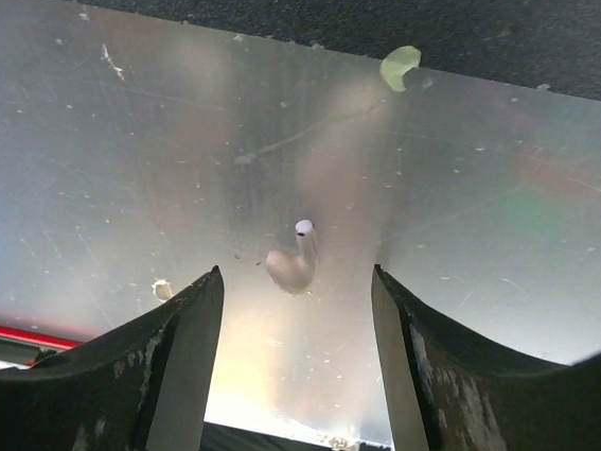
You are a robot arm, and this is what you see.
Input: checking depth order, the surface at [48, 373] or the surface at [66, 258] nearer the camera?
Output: The surface at [48, 373].
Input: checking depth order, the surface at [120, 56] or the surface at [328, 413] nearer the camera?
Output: The surface at [120, 56].
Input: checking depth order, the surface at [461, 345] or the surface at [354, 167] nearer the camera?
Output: The surface at [461, 345].
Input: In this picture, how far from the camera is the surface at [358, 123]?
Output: 9.6 cm.
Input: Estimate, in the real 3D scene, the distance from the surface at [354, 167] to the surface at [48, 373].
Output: 7.8 cm.
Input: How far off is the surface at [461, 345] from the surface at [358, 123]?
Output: 5.3 cm.
